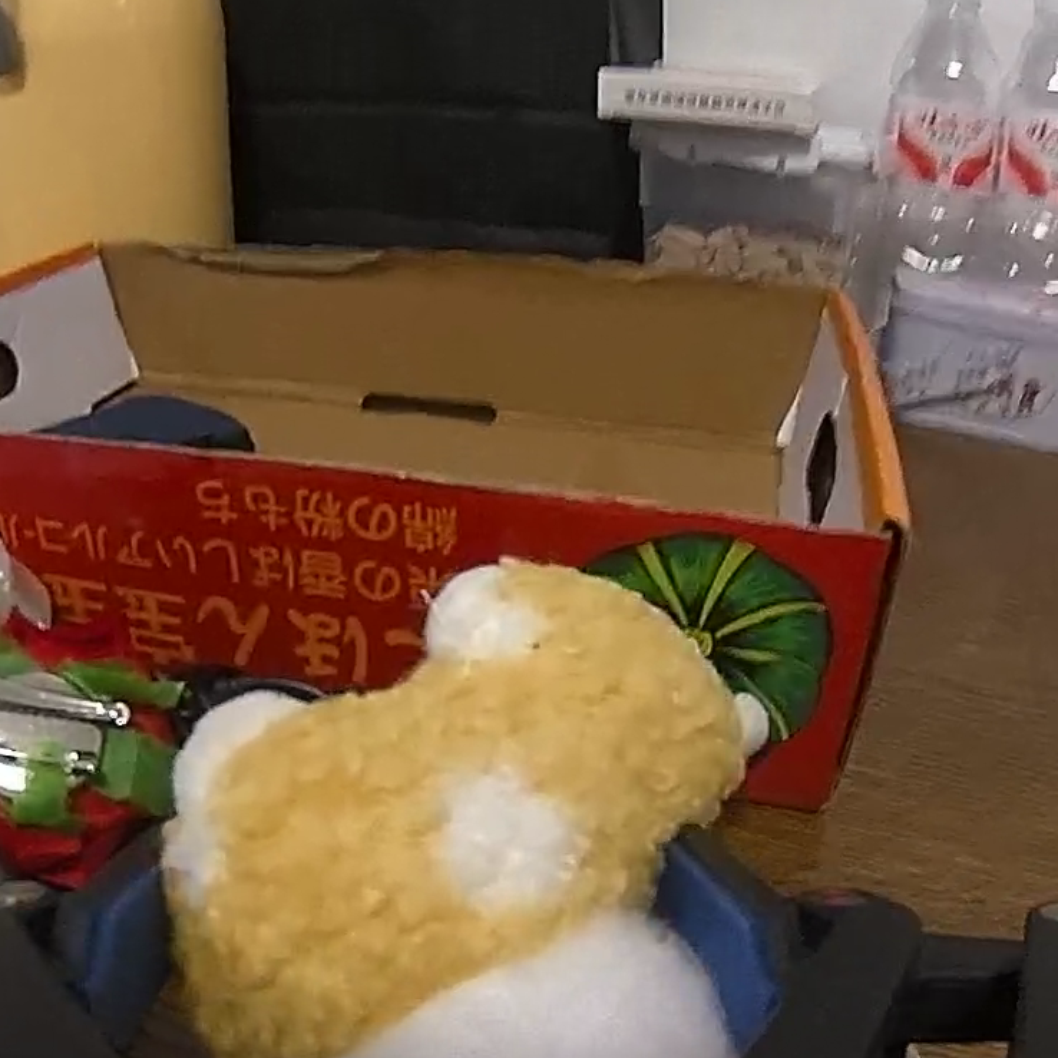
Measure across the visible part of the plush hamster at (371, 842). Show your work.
Real size ≈ 5.7 cm
Endpoints: (171, 822), (657, 871)
Size in the image = √((657 − 171)² + (871 − 822)²) = 488 px
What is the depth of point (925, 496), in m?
0.385
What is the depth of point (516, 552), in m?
0.212
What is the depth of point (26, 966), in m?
0.079
